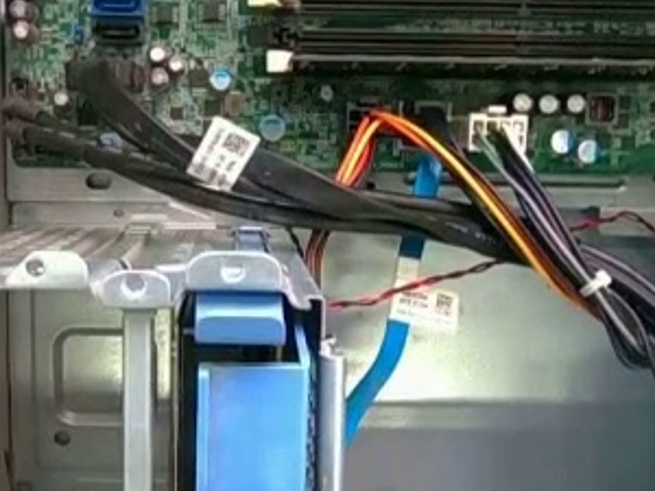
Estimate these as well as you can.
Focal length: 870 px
straight-line distance the spot at pixel [603, 49] to the disk at [252, 424]: 8 inches
spatial distance the spot at pixel [20, 481] to the spot at pixel [138, 280]: 7 inches
the disk at [252, 424] observed depth: 6 inches
camera-to-cage at [86, 276] distance: 6 inches
more remote of the spot at pixel [97, 217] and the spot at pixel [97, 149]: The spot at pixel [97, 217]
